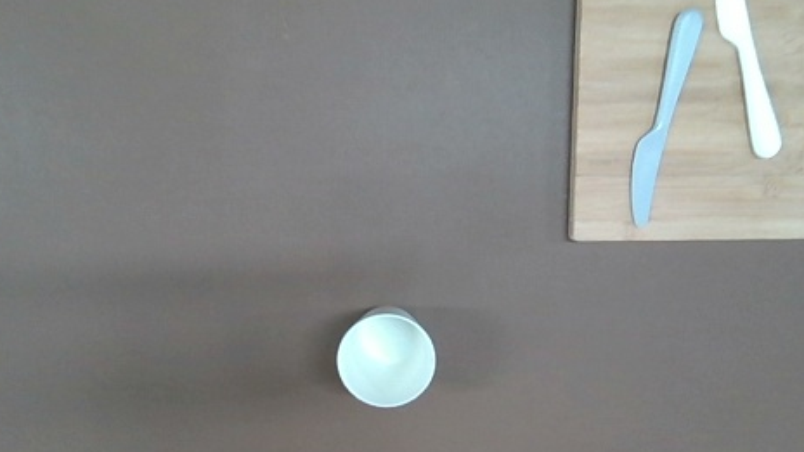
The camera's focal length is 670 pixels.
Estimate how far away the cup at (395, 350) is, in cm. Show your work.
Real size: about 8.0 cm
Endpoints: (352, 393), (420, 326)
Size in the image = sqrt((420 - 352)^2 + (393 - 326)^2) = 95 px
Distance = focal length * real size / size in the image = 670 * 8.0 / 95 = 56.4 cm
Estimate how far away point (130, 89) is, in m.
0.56
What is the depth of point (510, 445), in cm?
62.8
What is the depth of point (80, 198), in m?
0.58
